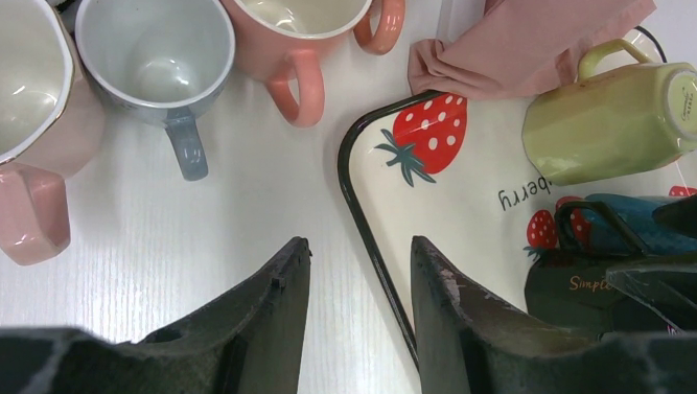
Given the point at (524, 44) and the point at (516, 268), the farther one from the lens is the point at (516, 268).
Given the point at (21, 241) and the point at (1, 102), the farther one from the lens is the point at (1, 102).
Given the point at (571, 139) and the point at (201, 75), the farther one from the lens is the point at (571, 139).
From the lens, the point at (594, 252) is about 33.9 cm away.
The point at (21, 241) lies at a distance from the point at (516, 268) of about 32.2 cm.
